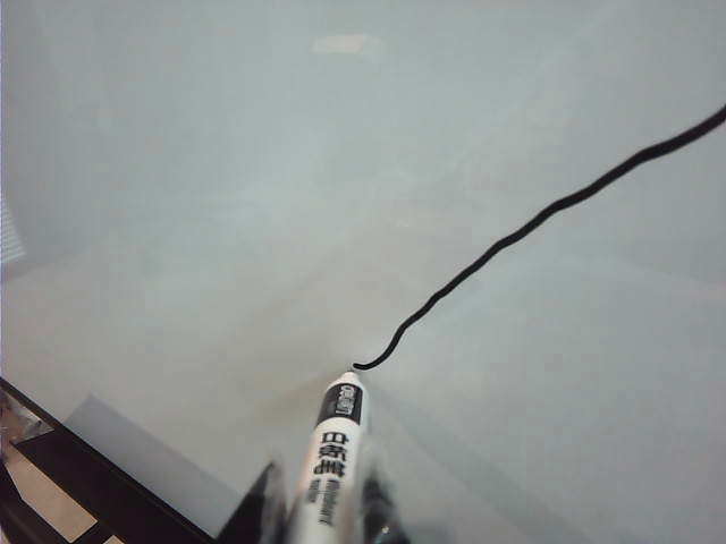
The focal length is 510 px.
Find the wavy black stroke. Give the pixel, then the depth in centimeters.
(533,221), 13.5cm
